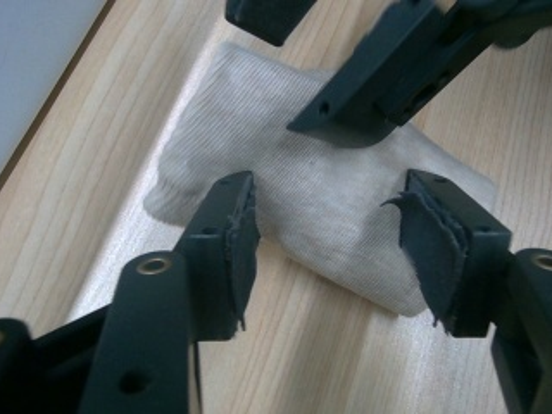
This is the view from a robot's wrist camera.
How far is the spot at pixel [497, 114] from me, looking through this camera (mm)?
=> around 138 millimetres
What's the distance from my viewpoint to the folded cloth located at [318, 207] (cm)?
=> around 11.0 centimetres
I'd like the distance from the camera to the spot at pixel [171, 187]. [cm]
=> around 10.3 centimetres
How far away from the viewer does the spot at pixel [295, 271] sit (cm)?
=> around 12.6 centimetres
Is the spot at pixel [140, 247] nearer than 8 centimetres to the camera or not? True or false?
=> false
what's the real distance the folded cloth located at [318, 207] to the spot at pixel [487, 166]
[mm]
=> around 71 millimetres
